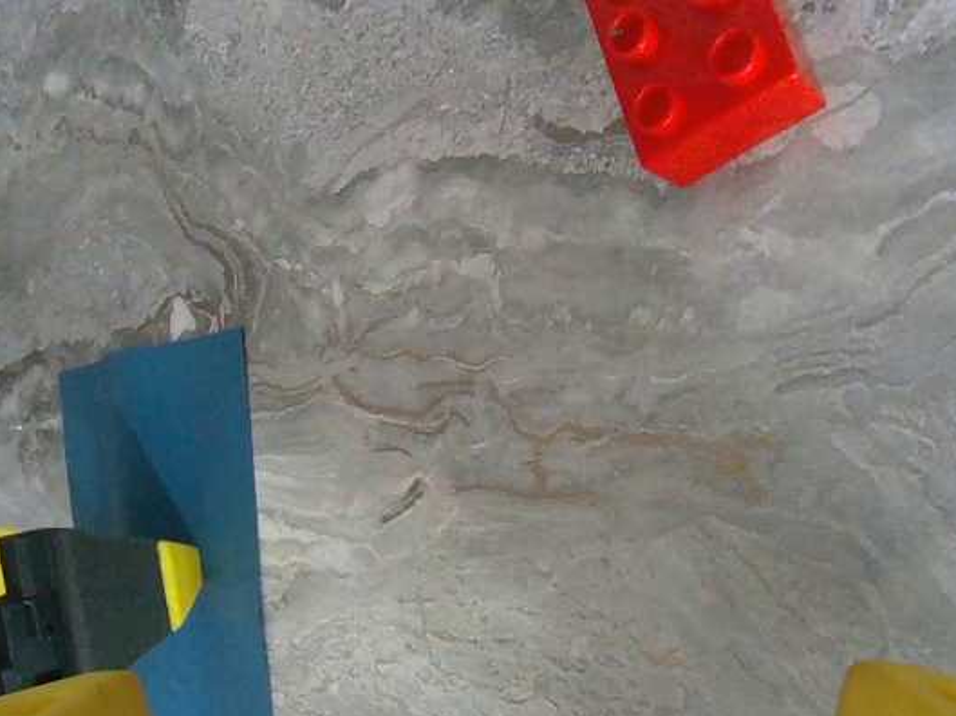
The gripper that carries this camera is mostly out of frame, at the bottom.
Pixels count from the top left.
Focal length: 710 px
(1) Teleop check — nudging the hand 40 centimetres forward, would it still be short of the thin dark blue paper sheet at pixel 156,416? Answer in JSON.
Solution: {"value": false}
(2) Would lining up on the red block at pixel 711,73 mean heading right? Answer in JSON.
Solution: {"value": true}
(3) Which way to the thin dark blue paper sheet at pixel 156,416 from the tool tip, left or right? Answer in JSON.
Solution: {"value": "left"}
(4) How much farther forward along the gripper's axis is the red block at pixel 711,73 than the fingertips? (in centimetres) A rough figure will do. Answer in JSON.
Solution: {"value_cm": 7}
